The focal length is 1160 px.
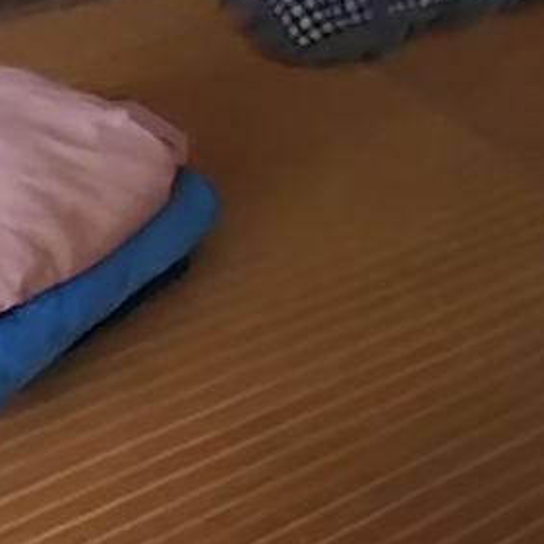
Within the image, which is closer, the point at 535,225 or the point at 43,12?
the point at 535,225

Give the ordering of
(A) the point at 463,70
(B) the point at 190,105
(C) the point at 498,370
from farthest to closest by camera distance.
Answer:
(A) the point at 463,70 > (B) the point at 190,105 > (C) the point at 498,370

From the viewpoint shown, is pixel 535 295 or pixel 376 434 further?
pixel 535 295

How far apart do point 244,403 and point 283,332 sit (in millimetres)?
80

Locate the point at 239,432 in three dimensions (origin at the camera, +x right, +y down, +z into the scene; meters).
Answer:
(-0.025, 0.120, 0.880)

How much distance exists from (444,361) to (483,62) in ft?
1.624

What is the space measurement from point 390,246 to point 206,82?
326 mm

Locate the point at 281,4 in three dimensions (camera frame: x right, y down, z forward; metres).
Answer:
(0.011, -0.302, 1.295)

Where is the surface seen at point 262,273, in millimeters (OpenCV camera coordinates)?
(-8, 1, 995)

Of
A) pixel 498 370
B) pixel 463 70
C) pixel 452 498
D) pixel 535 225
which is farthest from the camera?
pixel 463 70

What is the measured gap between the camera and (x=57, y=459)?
33.01 inches

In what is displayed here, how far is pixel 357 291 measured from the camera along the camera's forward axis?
0.993m

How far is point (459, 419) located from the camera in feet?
2.942

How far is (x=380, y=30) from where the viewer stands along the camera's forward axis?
1.297 metres

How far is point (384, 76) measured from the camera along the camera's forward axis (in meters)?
1.245

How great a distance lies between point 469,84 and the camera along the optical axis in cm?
131.4

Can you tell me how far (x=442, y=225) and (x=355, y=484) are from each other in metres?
0.292

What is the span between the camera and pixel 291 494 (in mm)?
837

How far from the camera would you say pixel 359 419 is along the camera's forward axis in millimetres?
893

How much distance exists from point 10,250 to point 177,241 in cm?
16.4

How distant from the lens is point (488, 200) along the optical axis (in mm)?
1095

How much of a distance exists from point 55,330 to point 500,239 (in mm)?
407

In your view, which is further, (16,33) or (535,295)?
(16,33)
